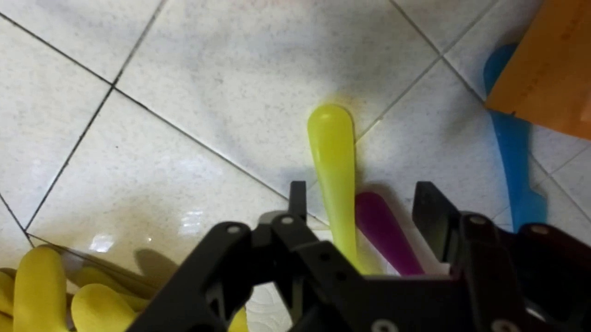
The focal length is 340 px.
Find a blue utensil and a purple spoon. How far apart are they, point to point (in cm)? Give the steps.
Blue utensil: at (514, 156), depth ≈ 18.0 cm
Purple spoon: at (382, 230), depth ≈ 19.3 cm
Difference across the image ≈ 7.9 cm
Depth difference = 19.3 - 18.0 = 1.3 cm
Distance = √(difference across the image² + depth difference²) = √(7.9² + 1.3²) = 8.0 cm
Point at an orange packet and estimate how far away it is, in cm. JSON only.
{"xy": [549, 69], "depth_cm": 14.8}
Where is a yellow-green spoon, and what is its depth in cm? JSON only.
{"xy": [331, 161], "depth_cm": 17.0}
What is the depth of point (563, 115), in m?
0.16
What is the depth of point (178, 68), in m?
0.15
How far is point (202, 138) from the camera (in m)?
0.17
